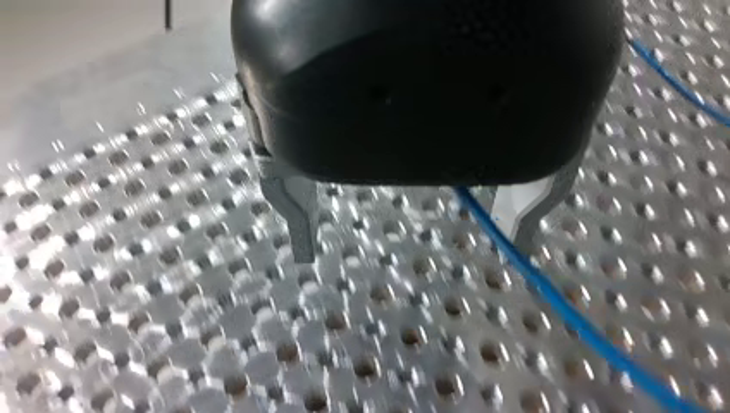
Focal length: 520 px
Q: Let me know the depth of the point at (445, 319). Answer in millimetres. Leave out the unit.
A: 192
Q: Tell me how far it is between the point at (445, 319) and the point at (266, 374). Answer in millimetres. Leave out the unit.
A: 67
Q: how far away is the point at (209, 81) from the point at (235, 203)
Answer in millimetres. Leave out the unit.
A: 78
